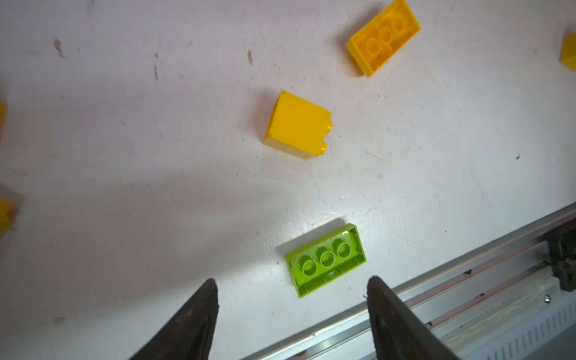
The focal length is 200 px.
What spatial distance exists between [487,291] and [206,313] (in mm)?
297

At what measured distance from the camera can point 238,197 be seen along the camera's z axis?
15.9 centimetres

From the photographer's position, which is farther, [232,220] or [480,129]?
[480,129]

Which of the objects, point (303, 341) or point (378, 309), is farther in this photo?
point (303, 341)

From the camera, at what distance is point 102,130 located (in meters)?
0.137

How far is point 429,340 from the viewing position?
0.203 ft

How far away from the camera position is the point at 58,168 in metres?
0.131

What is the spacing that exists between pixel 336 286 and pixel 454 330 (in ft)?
0.482

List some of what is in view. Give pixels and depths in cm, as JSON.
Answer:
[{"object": "green brick", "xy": [325, 260], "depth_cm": 16.9}]

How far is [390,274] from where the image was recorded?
19.4 centimetres

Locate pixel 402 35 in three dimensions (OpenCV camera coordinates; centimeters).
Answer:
(9.6, -11.2, 17.1)

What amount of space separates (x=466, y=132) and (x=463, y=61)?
71mm

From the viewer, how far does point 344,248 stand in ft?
0.567

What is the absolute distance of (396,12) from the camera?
0.170 metres

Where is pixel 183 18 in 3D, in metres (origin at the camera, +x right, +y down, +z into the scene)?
(-0.078, -0.109, 0.148)

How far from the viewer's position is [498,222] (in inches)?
8.97

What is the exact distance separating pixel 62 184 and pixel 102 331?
96 millimetres
